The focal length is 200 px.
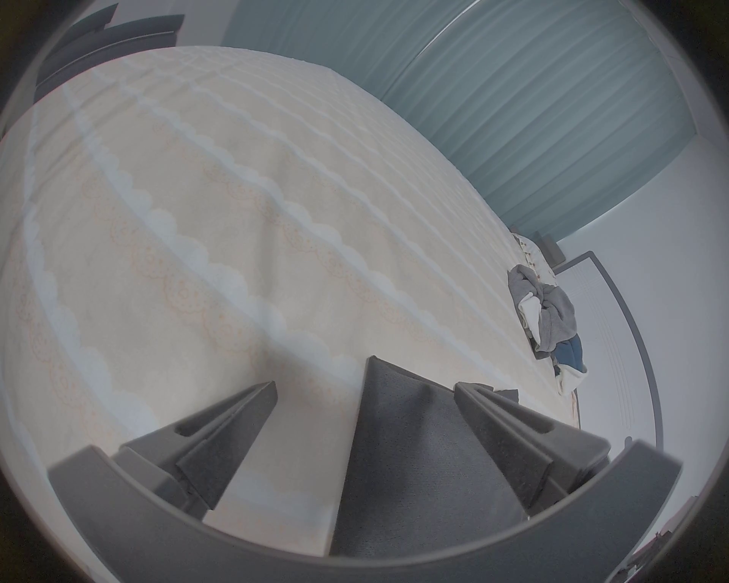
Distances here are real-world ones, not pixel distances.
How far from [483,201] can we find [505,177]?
55.3cm

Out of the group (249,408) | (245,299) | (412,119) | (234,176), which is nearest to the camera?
(249,408)

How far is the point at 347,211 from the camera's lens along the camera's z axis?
171 millimetres

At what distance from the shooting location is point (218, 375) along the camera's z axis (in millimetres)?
72

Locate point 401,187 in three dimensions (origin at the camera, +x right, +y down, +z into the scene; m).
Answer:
(0.056, -0.154, 0.269)

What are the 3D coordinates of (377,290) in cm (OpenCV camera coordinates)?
(1.0, -0.1, 15.0)

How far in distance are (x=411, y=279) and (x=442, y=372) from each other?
87 mm

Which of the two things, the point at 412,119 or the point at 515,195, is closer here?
the point at 412,119

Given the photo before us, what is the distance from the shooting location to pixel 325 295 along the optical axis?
0.405ft

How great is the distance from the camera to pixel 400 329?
0.483 feet

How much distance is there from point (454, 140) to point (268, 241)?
1480mm

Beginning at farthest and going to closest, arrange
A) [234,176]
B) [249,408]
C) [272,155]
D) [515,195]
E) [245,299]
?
[515,195]
[272,155]
[234,176]
[245,299]
[249,408]

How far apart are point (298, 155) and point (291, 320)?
16.9cm

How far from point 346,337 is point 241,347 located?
0.06 meters

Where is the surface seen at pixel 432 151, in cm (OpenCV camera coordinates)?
(28.9, -59.4, 70.0)

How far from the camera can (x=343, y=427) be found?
0.305ft

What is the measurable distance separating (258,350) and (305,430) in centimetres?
4.6

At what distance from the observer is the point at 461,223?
0.38m

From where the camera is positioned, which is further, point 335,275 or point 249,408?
point 335,275

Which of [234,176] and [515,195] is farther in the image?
[515,195]

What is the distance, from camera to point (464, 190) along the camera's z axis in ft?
2.09

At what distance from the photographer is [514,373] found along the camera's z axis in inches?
9.62

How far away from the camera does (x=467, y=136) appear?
979mm
